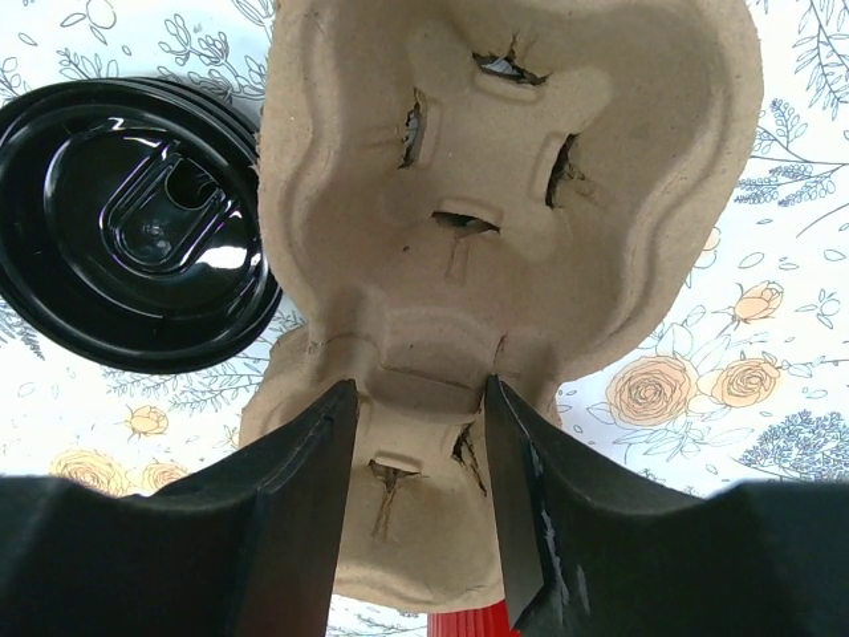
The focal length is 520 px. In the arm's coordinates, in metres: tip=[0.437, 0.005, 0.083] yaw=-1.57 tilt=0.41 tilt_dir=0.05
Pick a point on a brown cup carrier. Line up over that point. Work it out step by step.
Brown cup carrier: at (496, 179)
Where the gripper would land: (420, 391)
Error right in the image ~ 0.022 m
Error up in the image ~ 0.052 m
Image right, in the arm's axes = (cos(yaw), sin(yaw)) = (cos(-1.57), sin(-1.57)) = (0.001, -1.000)
Image up, in the arm's axes = (-sin(yaw), cos(yaw)) = (1.000, 0.001)
Move = error right * image right + error up * image up = 0.022 * (0.001, -1.000) + 0.052 * (1.000, 0.001) = (0.052, -0.022) m
Target = tip + move = (0.437, 0.005) + (0.052, -0.022) = (0.489, -0.017) m
Distance to move = sqrt(0.052**2 + (-0.022)**2) = 0.056 m
Lined up to begin with (within 0.02 m)? 0.056 >= 0.02, so no
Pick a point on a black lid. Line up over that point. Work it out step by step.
Black lid: at (130, 251)
Where the gripper would land: (420, 391)
Error right in the image ~ -0.095 m
Error up in the image ~ 0.029 m
Image right, in the arm's axes = (cos(yaw), sin(yaw)) = (cos(-1.57), sin(-1.57)) = (0.001, -1.000)
Image up, in the arm's axes = (-sin(yaw), cos(yaw)) = (1.000, 0.001)
Move = error right * image right + error up * image up = -0.095 * (0.001, -1.000) + 0.029 * (1.000, 0.001) = (0.029, 0.095) m
Target = tip + move = (0.437, 0.005) + (0.029, 0.095) = (0.466, 0.100) m
Distance to move = sqrt(0.029**2 + 0.095**2) = 0.099 m
Lined up to begin with (within 0.02 m)? 0.099 >= 0.02, so no
